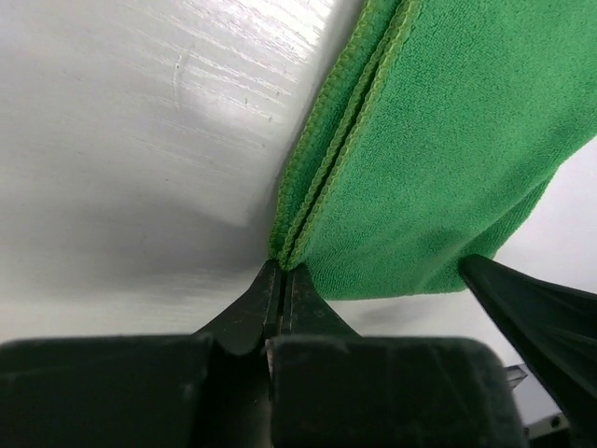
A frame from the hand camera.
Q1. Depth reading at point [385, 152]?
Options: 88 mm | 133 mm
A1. 133 mm

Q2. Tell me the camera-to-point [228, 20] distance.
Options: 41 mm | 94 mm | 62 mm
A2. 94 mm

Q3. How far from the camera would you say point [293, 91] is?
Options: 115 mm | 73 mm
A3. 115 mm

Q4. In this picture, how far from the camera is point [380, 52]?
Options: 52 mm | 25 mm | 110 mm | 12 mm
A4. 110 mm

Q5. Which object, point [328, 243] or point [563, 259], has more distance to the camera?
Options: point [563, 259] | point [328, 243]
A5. point [563, 259]

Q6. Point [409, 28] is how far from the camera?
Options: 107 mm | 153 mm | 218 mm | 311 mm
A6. 107 mm

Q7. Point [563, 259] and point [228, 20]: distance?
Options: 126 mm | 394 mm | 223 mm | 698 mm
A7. 394 mm

